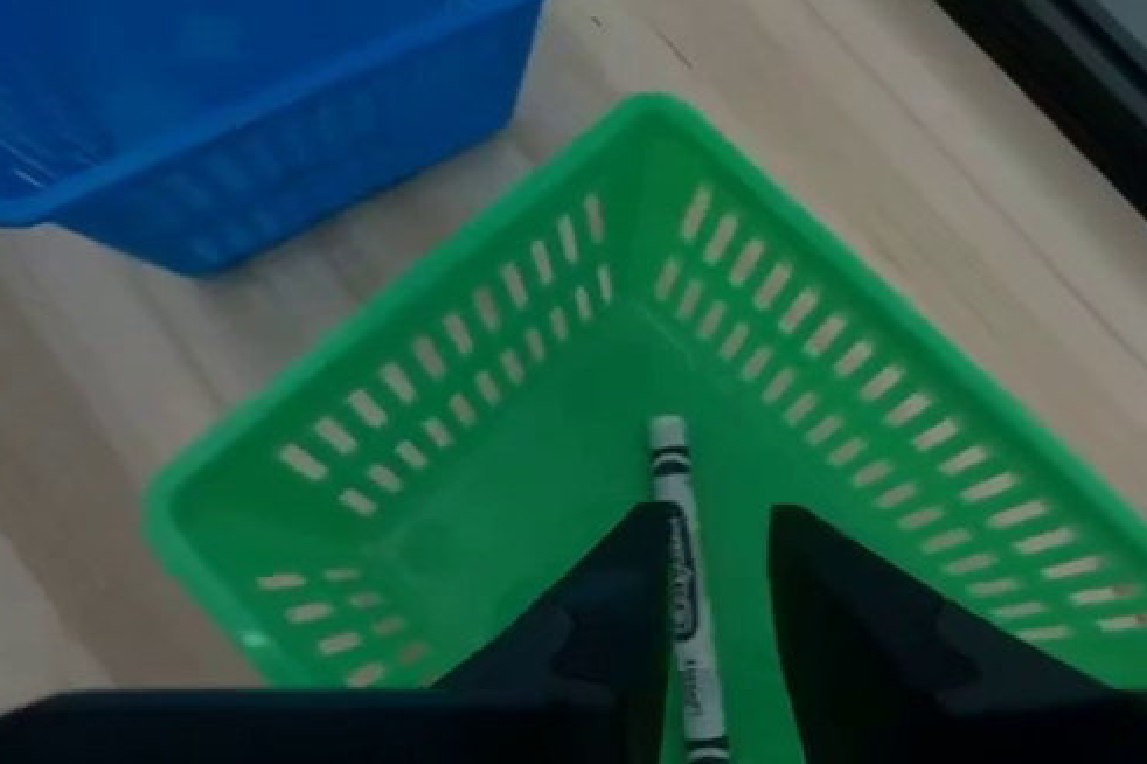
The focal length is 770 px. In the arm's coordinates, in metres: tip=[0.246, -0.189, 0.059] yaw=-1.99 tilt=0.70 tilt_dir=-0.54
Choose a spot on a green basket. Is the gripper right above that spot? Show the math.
Green basket: at (881, 353)
Where the gripper would land: (677, 577)
Gap right in the image ≈ 0.033 m
Gap up in the image ≈ 0.037 m
Image right, in the arm's axes = (cos(yaw), sin(yaw)) = (cos(-1.99), sin(-1.99)) = (-0.407, -0.913)
Image up, in the arm's axes = (-sin(yaw), cos(yaw)) = (0.913, -0.407)
Move = gap right × image right + gap up × image up = 0.033 × (-0.407, -0.913) + 0.037 × (0.913, -0.407) = (0.020, -0.045) m
Target = tip + move = (0.246, -0.189) + (0.020, -0.045) = (0.266, -0.234) m
Distance to move = √(0.020² + (-0.045)²) = 0.049 m
Lined up (within 0.02 m)? 0.049 ≥ 0.02, so no
